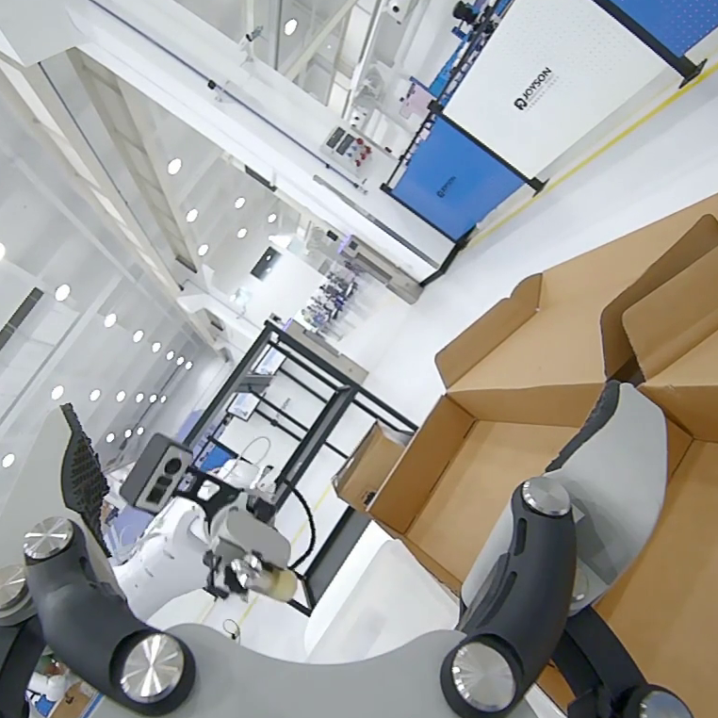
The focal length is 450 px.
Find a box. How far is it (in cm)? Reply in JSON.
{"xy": [382, 445], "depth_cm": 161.4}
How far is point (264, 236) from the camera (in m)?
5.17
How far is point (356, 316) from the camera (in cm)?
485.8
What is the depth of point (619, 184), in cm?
246.7
